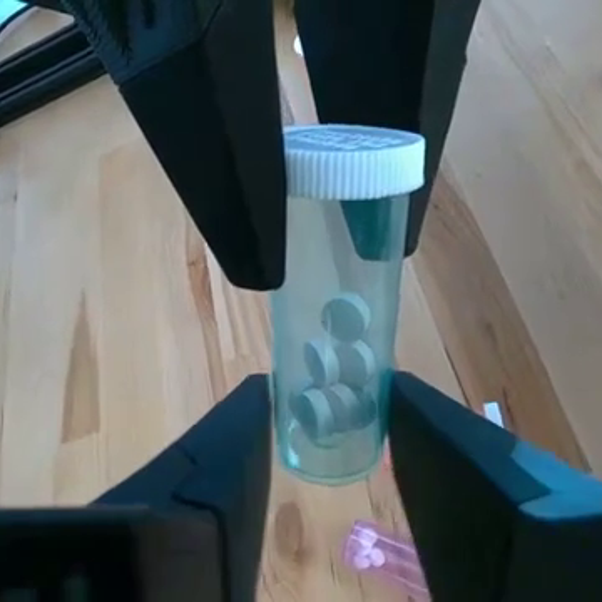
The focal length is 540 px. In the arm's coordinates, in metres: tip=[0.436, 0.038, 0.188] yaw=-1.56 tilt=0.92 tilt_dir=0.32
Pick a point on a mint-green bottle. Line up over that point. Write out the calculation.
Mint-green bottle: at (335, 318)
Going straight down, the gripper lands at: (338, 393)
Error right in the picture ≈ 0.005 m
Error up in the picture ≈ 0.006 m
Picture right, in the arm's axes = (cos(yaw), sin(yaw)) = (cos(-1.56), sin(-1.56)) = (0.011, -1.000)
Picture up, in the arm's axes = (-sin(yaw), cos(yaw)) = (1.000, 0.011)
Move = error right × picture right + error up × picture up = 0.005 × (0.011, -1.000) + 0.006 × (1.000, 0.011) = (0.006, -0.005) m
Target = tip + move = (0.436, 0.038) + (0.006, -0.005) = (0.442, 0.033) m
Distance to move = √(0.006² + (-0.005)²) = 0.008 m
Already lined up (within 0.02 m)? 0.008 < 0.02, so yes
